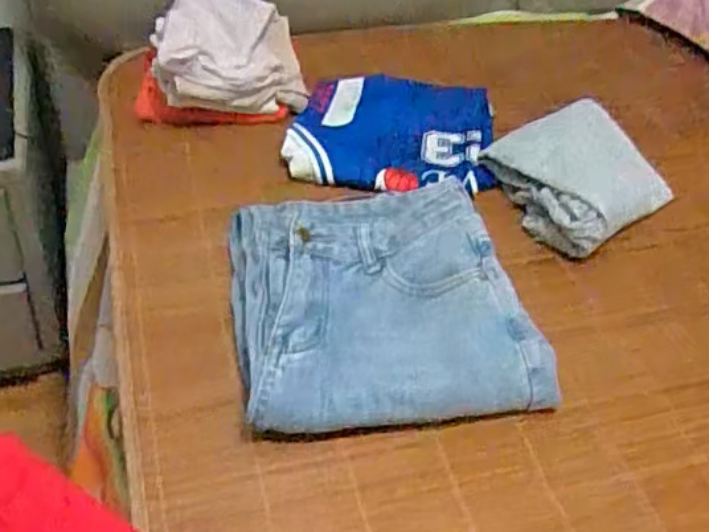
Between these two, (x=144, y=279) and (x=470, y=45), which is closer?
(x=144, y=279)

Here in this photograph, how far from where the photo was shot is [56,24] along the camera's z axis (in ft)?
3.824

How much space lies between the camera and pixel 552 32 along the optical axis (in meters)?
1.248

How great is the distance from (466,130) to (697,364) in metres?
0.385

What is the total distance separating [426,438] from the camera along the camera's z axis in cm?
61.5

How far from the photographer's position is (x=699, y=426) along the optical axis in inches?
26.01

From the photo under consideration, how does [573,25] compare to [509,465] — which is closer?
[509,465]

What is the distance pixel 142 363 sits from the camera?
674 mm

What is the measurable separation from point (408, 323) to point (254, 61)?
0.419 meters

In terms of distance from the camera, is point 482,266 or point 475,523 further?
point 482,266

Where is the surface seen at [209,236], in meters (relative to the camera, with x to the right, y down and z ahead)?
(-0.147, -0.031, 0.790)

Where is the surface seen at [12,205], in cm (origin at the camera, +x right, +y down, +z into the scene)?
(-47.9, -8.6, 109.7)

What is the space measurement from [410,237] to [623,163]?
0.322m

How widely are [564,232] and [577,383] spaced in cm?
17.9

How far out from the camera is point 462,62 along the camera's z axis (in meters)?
1.240

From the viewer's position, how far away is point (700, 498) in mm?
608

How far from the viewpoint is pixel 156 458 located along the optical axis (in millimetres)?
600

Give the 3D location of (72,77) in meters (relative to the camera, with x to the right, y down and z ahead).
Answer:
(-0.440, -0.295, 1.206)

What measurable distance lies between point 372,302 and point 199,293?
165mm

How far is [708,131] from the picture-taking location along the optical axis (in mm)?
1031

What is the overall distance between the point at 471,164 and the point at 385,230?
0.200 meters

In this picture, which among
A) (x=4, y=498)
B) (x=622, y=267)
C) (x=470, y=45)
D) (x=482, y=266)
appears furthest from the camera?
(x=470, y=45)

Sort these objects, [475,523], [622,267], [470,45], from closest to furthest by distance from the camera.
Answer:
1. [475,523]
2. [622,267]
3. [470,45]
